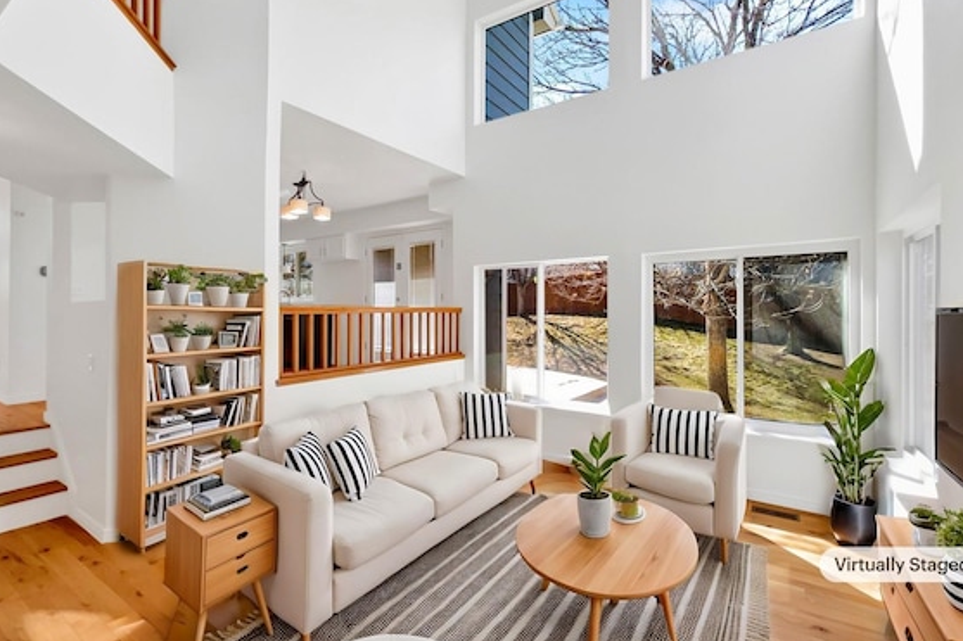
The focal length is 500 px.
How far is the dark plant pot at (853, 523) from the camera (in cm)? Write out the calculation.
Opposite edges: (839, 494), (840, 544)
Real size ≈ 30.9 cm
Size in pixels = √((840 − 839)² + (544 − 494)²) = 50 px
Depth = focal length × real size / size in pixels = 500 × 30.9 / 50 = 309.0 cm
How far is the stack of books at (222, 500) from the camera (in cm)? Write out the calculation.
Opposite edges: (189, 510), (243, 490)
Real size ≈ 25.9 cm
Size in pixels = √((243 − 189)² + (510 − 490)²) = 58 px
Depth = focal length × real size / size in pixels = 500 × 25.9 / 58 = 223.3 cm
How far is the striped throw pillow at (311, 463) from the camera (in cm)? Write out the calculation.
Opposite edges: (307, 431), (333, 488)
Real size ≈ 33.0 cm
Size in pixels = √((333 − 307)² + (488 − 431)²) = 63 px
Depth = focal length × real size / size in pixels = 500 × 33.0 / 63 = 261.9 cm
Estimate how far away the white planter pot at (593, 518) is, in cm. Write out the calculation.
Opposite edges: (588, 492), (588, 538)
Real size ≈ 21.6 cm
Size in pixels = 538 − 492 = 46 px
Depth = focal length × real size / size in pixels = 500 × 21.6 / 46 = 234.8 cm
